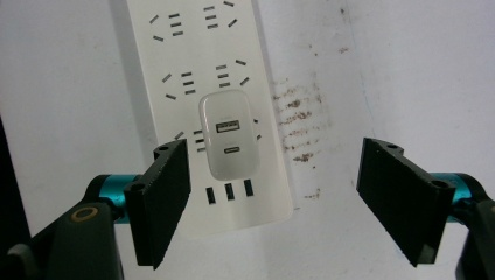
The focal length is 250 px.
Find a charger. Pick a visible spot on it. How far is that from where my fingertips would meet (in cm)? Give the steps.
Where the fingertips would meet: at (267, 154), depth ~ 11.2 cm
Charger: at (229, 135), depth ~ 18.3 cm
Ahead = object depth - fingertip depth = 18.3 - 11.2 = 7.1 cm
Right of the fingertips ~ -2.2 cm
Down from the fingertips ~ -0.9 cm
Distance = sqrt(ahead**2 + right**2 + down**2) = sqrt(7.1**2 + (-2.2)**2 + (-0.9)**2) = 7.5 cm
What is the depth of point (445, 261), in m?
0.216
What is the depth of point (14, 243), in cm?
21.3
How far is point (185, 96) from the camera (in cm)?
18.2
